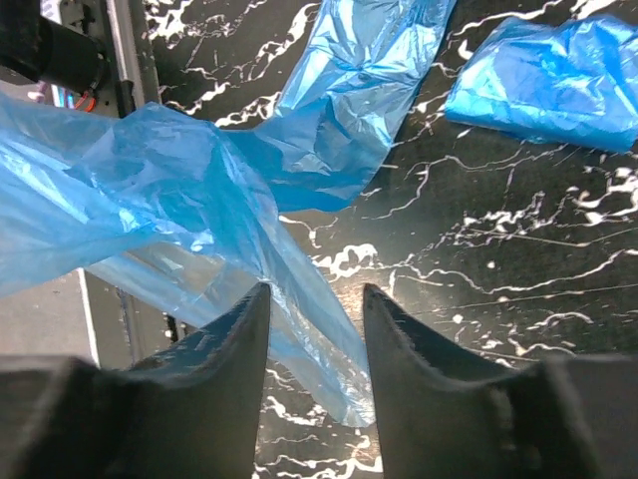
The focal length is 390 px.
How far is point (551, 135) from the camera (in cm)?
25.7
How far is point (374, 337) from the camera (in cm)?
9.3
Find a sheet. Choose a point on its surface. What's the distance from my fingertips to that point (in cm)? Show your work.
Where the fingertips would meet: pixel (318, 294), depth: about 14.9 cm
Sheet: pixel (548, 80), depth: about 24.4 cm
Forward = object depth - fingertip depth = 24.4 - 14.9 = 9.5 cm
Right of the fingertips: about 14.4 cm
Down from the fingertips: about -12.2 cm
Total distance = sqrt(forward^2 + right^2 + down^2) = sqrt(9.5^2 + 14.4^2 + (-12.2)^2) = 21.1 cm
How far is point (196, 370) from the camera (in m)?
0.071
